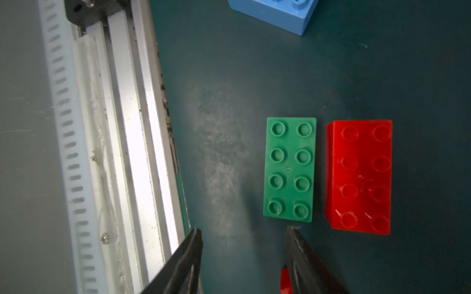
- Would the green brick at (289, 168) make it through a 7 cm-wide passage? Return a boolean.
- true
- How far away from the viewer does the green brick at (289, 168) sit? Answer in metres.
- about 0.110 m
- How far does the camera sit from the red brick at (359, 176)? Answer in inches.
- about 3.8 in
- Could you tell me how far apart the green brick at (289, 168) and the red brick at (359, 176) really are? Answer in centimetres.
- about 3.8 cm
